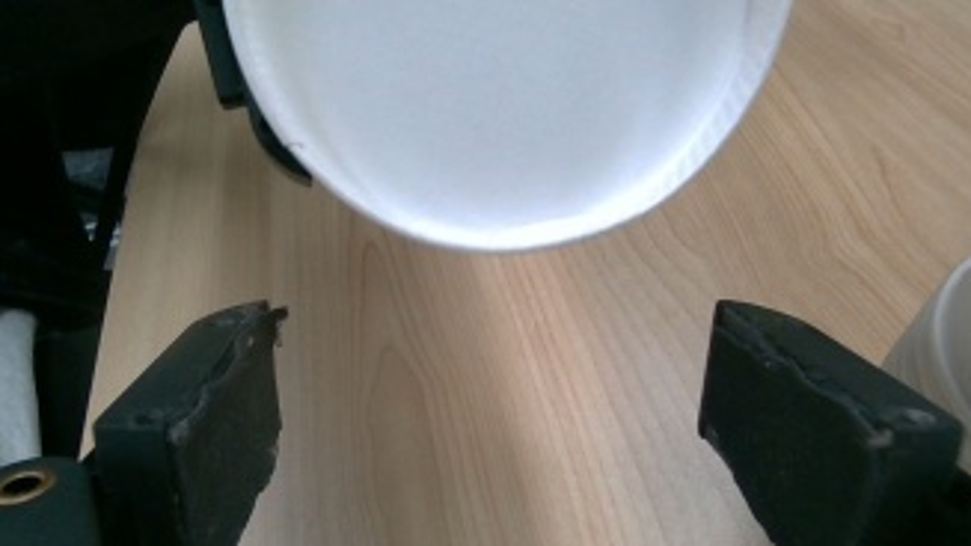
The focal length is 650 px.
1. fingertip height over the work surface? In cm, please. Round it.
11 centimeters.
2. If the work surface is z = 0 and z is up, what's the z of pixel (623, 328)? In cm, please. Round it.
0 centimeters.
